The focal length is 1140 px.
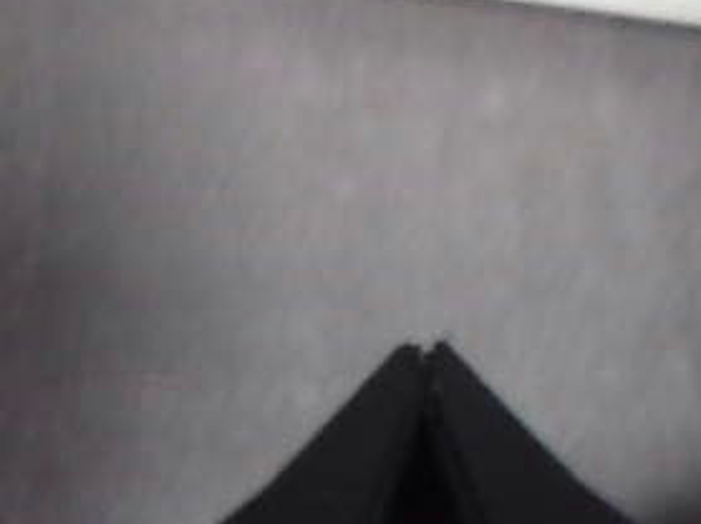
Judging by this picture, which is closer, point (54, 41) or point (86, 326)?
point (86, 326)

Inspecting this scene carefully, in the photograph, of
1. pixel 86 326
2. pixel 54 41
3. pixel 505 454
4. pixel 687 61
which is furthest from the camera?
pixel 687 61

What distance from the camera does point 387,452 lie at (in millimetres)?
104

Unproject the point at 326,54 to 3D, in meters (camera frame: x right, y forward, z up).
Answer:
(-0.009, 0.424, 0.078)

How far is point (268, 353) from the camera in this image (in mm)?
373

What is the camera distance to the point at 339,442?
0.349ft

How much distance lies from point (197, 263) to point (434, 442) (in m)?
0.273

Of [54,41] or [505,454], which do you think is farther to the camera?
[54,41]

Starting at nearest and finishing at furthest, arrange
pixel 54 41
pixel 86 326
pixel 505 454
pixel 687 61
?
pixel 505 454, pixel 86 326, pixel 54 41, pixel 687 61

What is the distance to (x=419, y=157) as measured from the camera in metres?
0.419

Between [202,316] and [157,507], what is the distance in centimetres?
6.0

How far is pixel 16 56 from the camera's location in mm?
385

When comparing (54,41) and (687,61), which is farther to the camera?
(687,61)

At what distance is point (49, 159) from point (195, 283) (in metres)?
0.062

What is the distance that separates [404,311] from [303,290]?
3.6 centimetres

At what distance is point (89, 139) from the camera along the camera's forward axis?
382 millimetres

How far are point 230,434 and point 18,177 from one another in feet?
0.346

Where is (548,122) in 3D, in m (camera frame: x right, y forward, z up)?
(0.078, 0.444, 0.055)

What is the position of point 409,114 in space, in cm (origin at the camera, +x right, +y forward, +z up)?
(2.2, 42.5, 5.5)

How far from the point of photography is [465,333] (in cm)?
39.7

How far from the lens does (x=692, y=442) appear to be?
0.408m

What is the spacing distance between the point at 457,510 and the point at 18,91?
314 mm

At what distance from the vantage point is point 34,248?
0.362 meters
